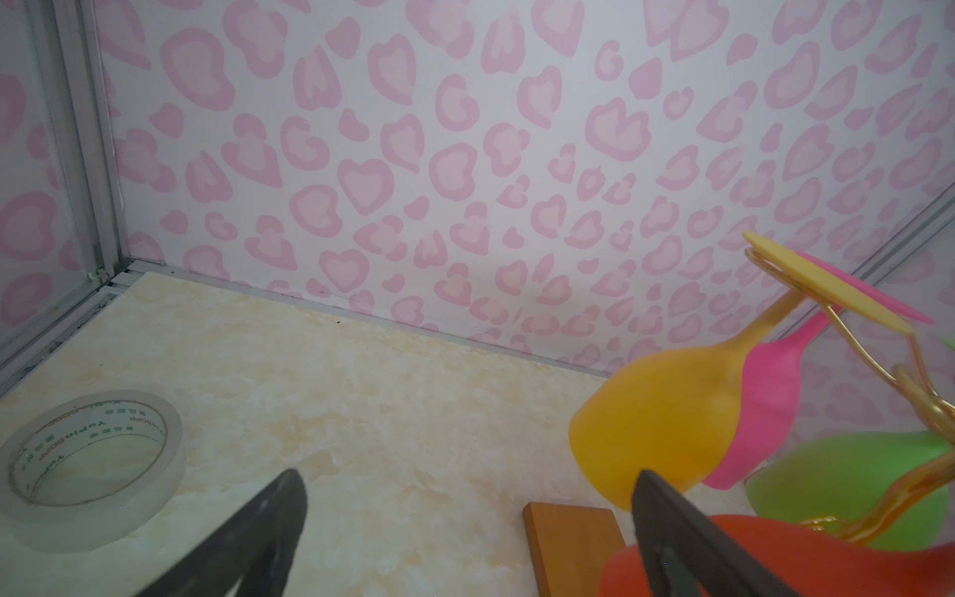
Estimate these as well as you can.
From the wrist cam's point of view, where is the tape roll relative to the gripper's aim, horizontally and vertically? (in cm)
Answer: The move is 25.7cm to the left and 14.3cm down.
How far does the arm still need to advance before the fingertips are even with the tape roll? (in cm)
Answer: About 8.0cm.
